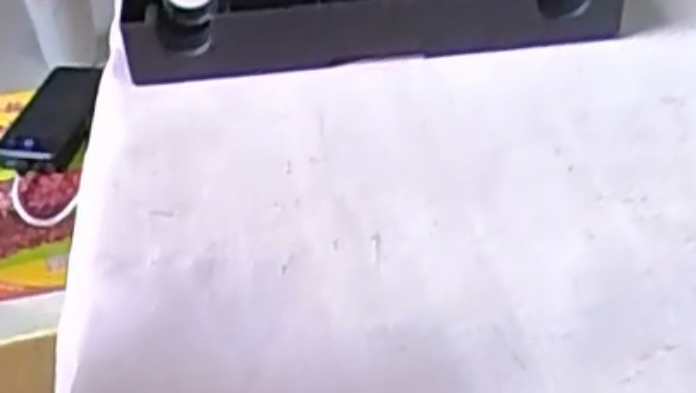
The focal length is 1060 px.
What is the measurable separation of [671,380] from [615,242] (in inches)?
2.20

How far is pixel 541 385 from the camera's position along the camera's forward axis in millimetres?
299

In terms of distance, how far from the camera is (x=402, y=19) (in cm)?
43.1

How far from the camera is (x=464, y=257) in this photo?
13.33 inches

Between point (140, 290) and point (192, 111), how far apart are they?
10.2 cm

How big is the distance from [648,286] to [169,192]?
0.528 feet

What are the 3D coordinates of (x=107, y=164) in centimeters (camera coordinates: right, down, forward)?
(-8.9, -1.2, 38.9)

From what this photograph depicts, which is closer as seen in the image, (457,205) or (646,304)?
(646,304)

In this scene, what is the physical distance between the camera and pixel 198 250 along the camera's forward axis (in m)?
0.342

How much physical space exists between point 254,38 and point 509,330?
0.556ft

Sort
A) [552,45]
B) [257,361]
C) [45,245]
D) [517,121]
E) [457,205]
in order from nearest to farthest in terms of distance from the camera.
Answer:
[257,361] → [457,205] → [517,121] → [552,45] → [45,245]

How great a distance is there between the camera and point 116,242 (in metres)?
0.354

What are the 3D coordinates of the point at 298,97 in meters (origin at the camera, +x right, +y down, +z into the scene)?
(-0.019, -0.039, 0.415)

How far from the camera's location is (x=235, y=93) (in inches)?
16.47

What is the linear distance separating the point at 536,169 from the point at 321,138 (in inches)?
3.10

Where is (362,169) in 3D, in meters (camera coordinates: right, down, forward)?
(0.005, -0.010, 0.381)

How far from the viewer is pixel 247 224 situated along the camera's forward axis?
350 mm

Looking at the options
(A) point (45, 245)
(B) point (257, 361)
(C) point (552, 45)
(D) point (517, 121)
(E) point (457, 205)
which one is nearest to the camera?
(B) point (257, 361)

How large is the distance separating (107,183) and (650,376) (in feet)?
0.644

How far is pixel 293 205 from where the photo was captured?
0.362 m

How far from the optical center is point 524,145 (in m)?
0.383

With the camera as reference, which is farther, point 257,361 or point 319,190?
point 319,190

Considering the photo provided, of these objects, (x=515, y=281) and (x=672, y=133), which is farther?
(x=672, y=133)
